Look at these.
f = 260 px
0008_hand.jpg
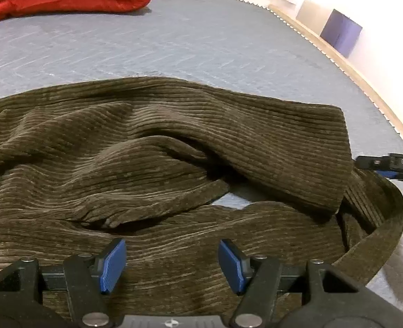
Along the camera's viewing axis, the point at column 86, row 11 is 62.8 centimetres out.
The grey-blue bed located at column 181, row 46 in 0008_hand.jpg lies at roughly 59.4 centimetres from the camera.
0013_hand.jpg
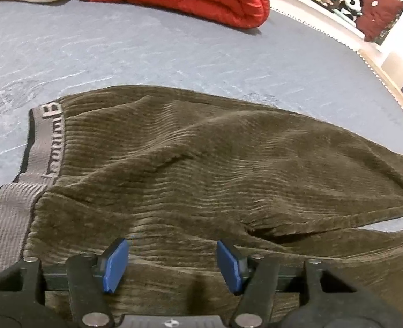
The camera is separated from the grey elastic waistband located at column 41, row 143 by 23.3 centimetres.
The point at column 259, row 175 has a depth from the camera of 31.7 centimetres.
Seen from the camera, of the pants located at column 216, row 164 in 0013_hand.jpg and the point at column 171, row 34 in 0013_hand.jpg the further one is the point at column 171, row 34 in 0013_hand.jpg.
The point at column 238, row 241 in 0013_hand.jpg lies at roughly 25.5 centimetres from the camera.
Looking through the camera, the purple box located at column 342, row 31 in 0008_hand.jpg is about 111.4 centimetres away.
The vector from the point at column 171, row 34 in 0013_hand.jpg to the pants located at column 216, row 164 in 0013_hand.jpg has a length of 43.2 centimetres.
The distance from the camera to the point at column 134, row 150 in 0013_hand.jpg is 28.1 centimetres.
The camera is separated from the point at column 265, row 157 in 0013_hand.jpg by 36.3 centimetres.
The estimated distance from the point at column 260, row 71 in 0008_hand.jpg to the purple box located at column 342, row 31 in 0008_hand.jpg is 93.1 centimetres.
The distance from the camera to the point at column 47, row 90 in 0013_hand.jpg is 34.1 centimetres.
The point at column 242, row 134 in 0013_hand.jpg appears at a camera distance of 35.4 centimetres.
